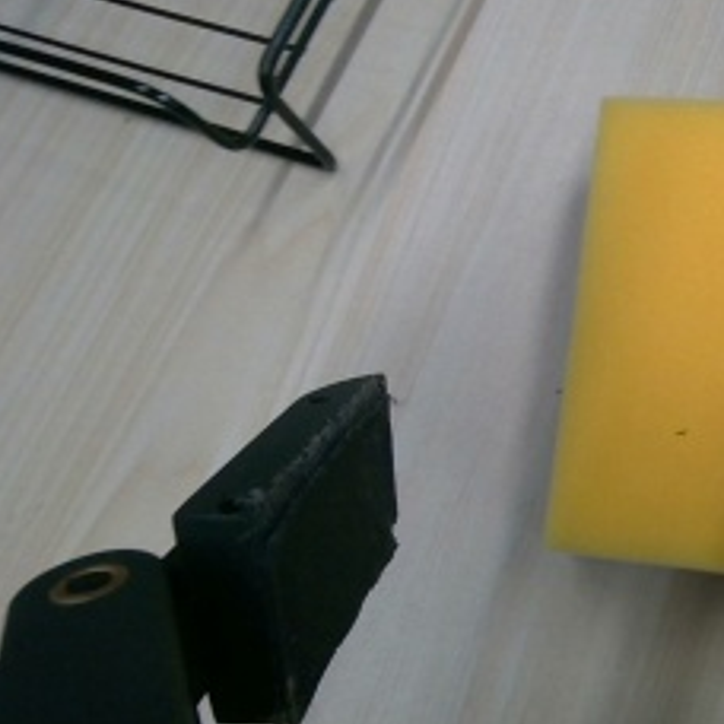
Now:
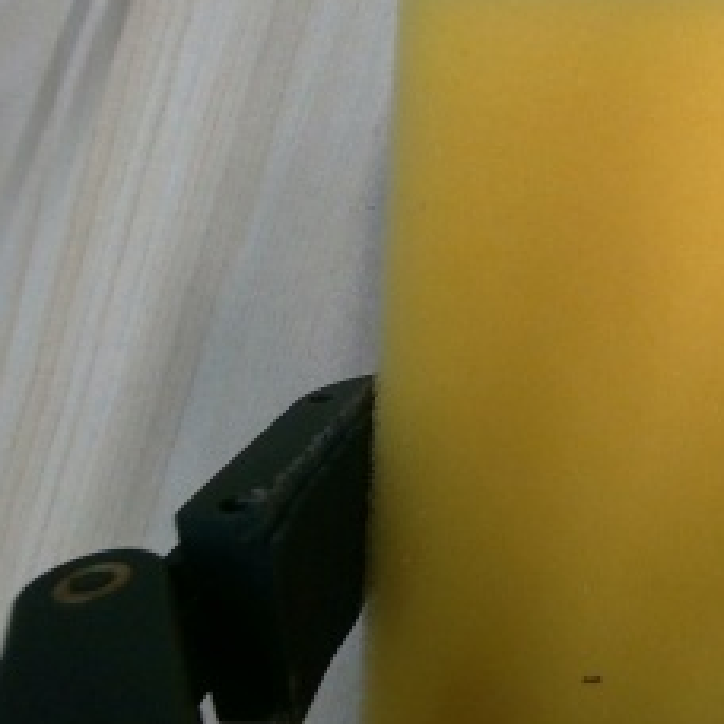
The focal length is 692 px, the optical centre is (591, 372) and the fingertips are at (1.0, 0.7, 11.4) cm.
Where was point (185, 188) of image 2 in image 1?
[448, 211]
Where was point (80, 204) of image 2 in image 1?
[386, 221]
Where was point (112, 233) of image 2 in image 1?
[402, 237]
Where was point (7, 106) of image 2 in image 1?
[352, 168]
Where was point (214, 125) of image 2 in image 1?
[467, 179]
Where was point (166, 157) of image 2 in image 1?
[439, 193]
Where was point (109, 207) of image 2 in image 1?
[402, 223]
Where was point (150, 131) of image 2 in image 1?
[431, 180]
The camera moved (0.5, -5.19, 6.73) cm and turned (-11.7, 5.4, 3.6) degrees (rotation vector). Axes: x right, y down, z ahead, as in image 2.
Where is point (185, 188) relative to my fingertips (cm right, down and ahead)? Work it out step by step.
Same point in image 1: (448, 211)
Lens distortion: small
With the camera's turn undone = (448, 211) rotated by (11.7, -5.4, -3.6) degrees = (349, 58)
Shift in x = 349 - 185 = 164 px
Pixels from centre = 349 - 591 = -242 px
Depth = (focal length * move right - pixels from centre * move ahead) / shift = (692 * 0.5 - (-242) * 6.73) / 164 = (346 - (-1628.66)) / 164 = 1974.66 / 164 = 12.0 cm
Right of the camera = (x - centre x) * depth / focal length = (185 - 591) * 12.0 / 692 = -7.0 cm
Down from the camera = (y - centre y) * depth / focal length = (188 - 372) * 12.0 / 692 = -3.2 cm
Offset = (right, down, depth) - fingertips = (-7.0, -3.2, 12.0) - (1.0, 0.7, 11.4) = (-8.0, -3.9, 0.6) cm
Between the fingers? no
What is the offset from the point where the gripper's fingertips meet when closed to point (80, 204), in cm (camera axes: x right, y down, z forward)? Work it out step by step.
Same point in image 1: (386, 221)
Lens distortion: small
With the camera's turn undone = (386, 221) rotated by (11.7, -5.4, -3.6) degrees = (281, 72)
Shift in x = 281 - 80 = 201 px
Pixels from centre = 281 - 591 = -310 px
Depth = (focal length * move right - pixels from centre * move ahead) / shift = (692 * 0.5 - (-310) * 6.73) / 201 = (346 - (-2086.3)) / 201 = 2432.3 / 201 = 12.1 cm
Right of the camera = (x - centre x) * depth / focal length = (80 - 591) * 12.1 / 692 = -8.9 cm
Down from the camera = (y - centre y) * depth / focal length = (204 - 372) * 12.1 / 692 = -2.9 cm
Offset = (right, down, depth) - fingertips = (-8.9, -2.9, 12.1) - (1.0, 0.7, 11.4) = (-9.9, -3.6, 0.7) cm
Between the fingers? no
